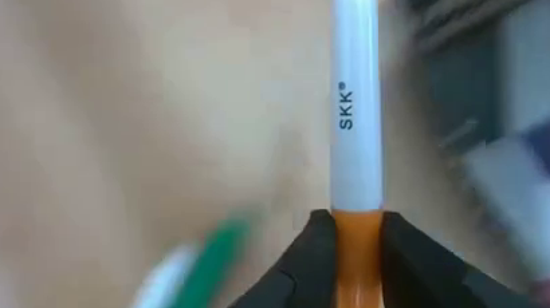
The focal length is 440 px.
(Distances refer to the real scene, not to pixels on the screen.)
Pixel (58, 95) lies at a distance from pixel (486, 217) of about 15.9 cm.
From the viewpoint of this photo, the white-and-orange marker @ (353, 143) is 9.8 cm away.
The range from the camera to pixel (0, 131) is 16.1 cm.
In this image, the depth of pixel (525, 110) is roughly 15.1 cm.
The vector from the white-and-orange marker @ (353, 143) to pixel (0, 131) has a length of 13.0 cm.
